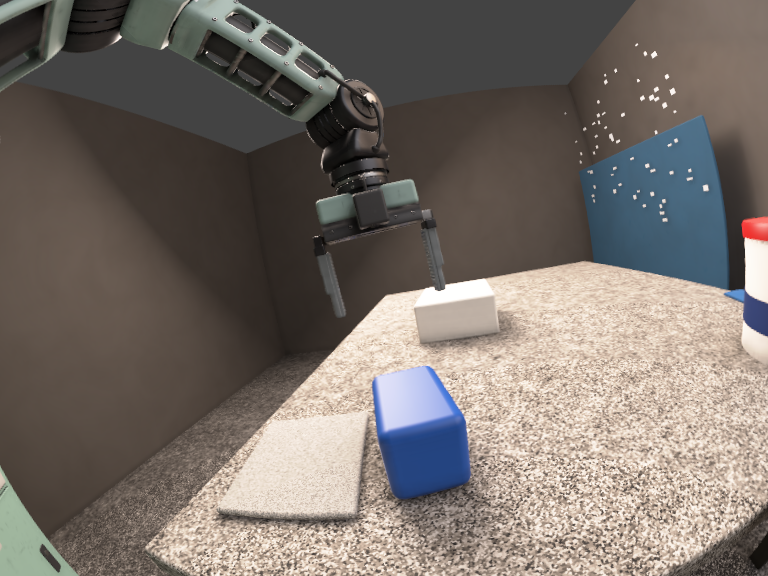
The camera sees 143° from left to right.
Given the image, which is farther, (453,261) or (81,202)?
(453,261)

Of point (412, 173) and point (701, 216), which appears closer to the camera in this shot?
point (701, 216)

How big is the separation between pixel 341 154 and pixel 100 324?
2.087 meters

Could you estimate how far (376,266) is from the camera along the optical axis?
3310 millimetres

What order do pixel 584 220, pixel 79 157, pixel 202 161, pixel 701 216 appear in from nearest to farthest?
pixel 701 216
pixel 79 157
pixel 202 161
pixel 584 220

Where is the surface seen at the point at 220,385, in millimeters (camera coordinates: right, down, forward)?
(-1479, 882, 2427)

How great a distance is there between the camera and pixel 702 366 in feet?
1.099

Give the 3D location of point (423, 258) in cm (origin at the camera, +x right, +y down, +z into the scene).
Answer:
(41.5, -31.0, 321.0)

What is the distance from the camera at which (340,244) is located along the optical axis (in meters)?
3.341

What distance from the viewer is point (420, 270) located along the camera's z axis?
323.5 centimetres

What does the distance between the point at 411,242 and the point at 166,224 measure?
7.787ft

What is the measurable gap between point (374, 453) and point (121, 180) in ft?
8.145

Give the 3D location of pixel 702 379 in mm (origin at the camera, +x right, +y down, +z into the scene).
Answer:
(543, 156, 306)

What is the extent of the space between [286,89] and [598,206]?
10.122 feet

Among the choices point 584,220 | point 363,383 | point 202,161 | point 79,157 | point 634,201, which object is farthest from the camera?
point 584,220

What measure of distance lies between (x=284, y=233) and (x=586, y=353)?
3.380m

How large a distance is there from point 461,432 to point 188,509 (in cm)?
40.1

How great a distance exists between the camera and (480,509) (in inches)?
10.63

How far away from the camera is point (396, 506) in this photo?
0.997 feet

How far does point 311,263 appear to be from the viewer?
11.263 feet

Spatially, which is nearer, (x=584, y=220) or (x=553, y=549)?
(x=553, y=549)

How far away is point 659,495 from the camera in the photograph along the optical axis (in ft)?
0.586

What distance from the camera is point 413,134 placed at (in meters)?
3.020
